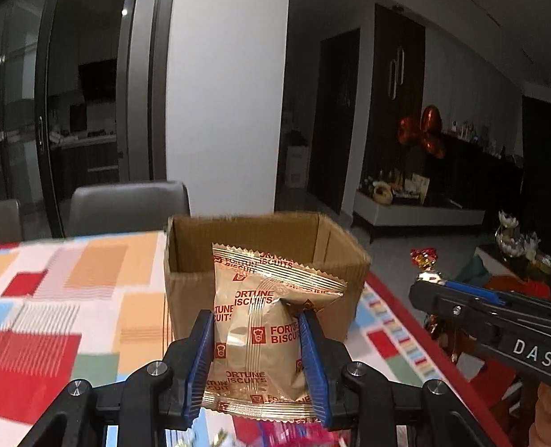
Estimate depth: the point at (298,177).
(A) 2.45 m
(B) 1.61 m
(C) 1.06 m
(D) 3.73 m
D
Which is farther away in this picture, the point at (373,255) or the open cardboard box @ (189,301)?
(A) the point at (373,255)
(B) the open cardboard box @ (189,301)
A
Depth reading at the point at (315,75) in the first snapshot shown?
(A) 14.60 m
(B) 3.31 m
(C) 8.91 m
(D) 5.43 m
B
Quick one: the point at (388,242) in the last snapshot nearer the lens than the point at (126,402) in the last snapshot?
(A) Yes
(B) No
B
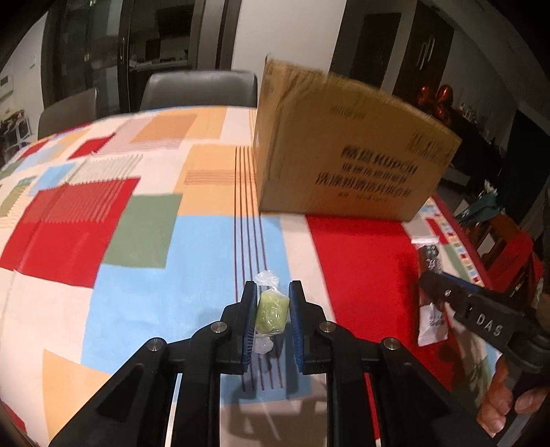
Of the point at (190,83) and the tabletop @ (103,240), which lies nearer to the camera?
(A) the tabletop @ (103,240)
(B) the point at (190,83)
A
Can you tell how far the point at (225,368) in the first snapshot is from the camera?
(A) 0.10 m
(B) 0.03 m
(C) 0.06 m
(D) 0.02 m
A
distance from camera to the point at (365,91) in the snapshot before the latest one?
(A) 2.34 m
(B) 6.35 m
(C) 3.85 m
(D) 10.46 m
A
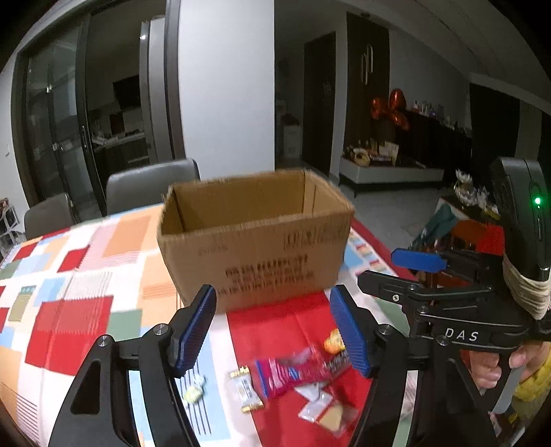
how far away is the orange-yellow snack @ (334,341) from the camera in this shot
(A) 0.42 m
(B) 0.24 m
B
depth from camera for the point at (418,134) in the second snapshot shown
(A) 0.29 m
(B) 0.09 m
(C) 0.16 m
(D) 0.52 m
C
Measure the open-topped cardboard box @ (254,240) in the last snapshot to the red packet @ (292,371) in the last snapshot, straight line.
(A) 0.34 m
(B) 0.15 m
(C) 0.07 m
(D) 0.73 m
B
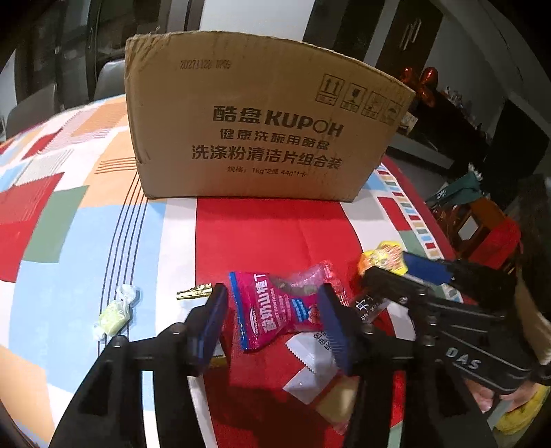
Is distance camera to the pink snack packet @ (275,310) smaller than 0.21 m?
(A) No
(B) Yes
B
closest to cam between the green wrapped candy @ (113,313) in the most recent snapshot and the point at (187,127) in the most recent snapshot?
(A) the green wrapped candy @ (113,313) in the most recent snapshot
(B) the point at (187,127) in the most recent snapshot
A
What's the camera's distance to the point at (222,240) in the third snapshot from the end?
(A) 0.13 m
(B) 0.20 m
B
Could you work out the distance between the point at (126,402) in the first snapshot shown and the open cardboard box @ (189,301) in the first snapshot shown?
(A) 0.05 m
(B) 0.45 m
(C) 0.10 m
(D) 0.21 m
D
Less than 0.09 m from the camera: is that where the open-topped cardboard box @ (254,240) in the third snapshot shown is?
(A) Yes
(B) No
B
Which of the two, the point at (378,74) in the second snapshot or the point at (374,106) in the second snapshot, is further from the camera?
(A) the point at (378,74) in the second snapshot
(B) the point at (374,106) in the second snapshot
A
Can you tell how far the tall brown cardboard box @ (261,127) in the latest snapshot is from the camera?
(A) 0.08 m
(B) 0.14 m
B
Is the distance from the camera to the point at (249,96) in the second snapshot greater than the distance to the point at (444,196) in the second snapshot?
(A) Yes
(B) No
B
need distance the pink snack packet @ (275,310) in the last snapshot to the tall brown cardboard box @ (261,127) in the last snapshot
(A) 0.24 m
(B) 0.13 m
B
